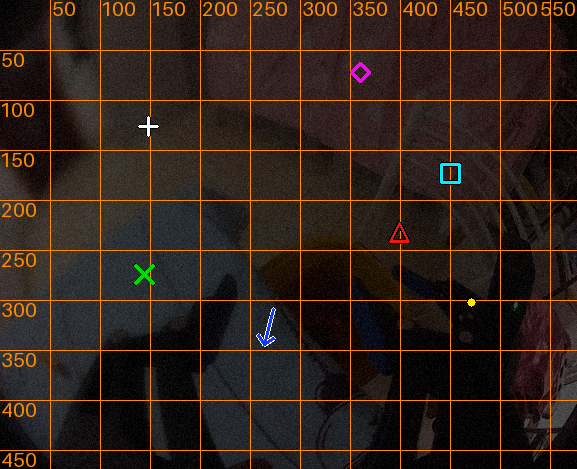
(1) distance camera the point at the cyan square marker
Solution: 847 millimetres
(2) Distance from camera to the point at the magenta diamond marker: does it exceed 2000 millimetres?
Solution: no
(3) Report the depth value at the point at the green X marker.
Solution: 190 millimetres
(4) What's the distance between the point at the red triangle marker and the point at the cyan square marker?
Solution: 454 millimetres
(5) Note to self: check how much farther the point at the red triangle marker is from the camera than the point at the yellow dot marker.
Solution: 1006 millimetres
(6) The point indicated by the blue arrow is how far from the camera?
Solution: 165 millimetres
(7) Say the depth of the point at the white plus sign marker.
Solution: 1586 millimetres
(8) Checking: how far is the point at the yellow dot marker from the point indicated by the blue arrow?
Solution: 201 millimetres
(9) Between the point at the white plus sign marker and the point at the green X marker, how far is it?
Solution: 2065 millimetres
